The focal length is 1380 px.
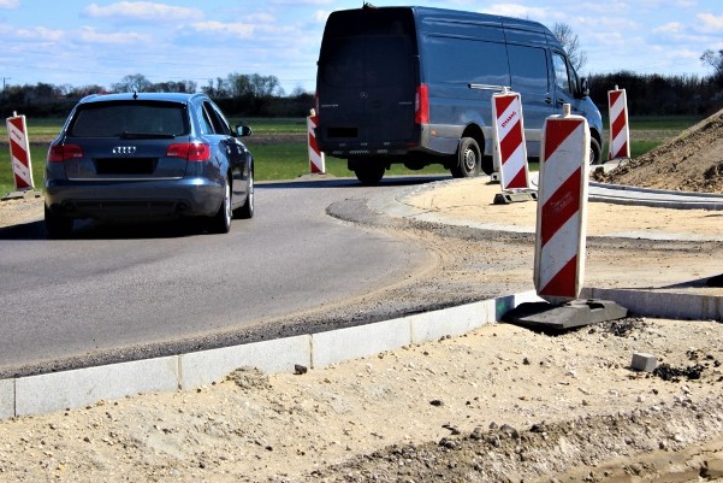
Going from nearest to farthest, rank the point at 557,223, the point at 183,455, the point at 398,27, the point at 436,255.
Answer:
the point at 183,455 < the point at 557,223 < the point at 436,255 < the point at 398,27

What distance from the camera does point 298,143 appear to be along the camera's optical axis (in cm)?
5062

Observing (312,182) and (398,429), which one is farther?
(312,182)

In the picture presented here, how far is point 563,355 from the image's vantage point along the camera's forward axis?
7.87 meters

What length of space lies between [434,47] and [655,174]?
4.83 metres

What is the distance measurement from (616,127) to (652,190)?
792cm

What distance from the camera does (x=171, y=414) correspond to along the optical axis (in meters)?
6.27

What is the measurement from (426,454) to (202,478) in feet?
3.20

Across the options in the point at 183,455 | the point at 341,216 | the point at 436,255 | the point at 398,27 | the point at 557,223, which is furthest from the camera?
the point at 398,27

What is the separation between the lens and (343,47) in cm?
2371

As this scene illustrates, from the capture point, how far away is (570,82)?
2752cm

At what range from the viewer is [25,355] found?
8404 mm

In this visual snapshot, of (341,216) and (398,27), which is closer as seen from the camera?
(341,216)

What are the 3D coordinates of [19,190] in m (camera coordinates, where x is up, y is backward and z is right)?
(0.81, -22.01, -5.45)

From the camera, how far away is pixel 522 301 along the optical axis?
891 cm

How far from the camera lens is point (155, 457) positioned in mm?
5823

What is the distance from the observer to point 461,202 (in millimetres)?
18562

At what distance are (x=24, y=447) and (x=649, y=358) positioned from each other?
355 centimetres

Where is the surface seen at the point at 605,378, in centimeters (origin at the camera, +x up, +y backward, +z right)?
(-75, -751, 133)

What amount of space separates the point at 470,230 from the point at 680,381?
8.37m

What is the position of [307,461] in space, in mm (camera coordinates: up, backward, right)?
(-937, -5902, -230)

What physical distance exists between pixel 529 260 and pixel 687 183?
24.6 ft

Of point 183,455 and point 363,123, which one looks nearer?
point 183,455
